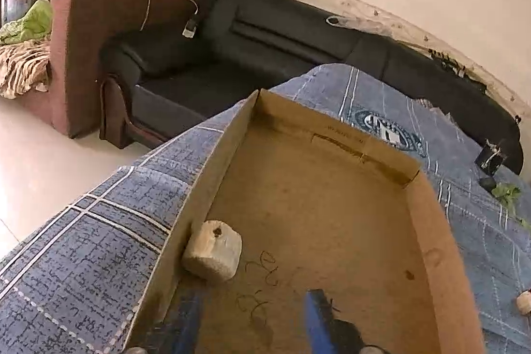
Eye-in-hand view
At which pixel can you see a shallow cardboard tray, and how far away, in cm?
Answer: 423,203, 27.0 cm
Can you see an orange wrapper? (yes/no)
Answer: No.
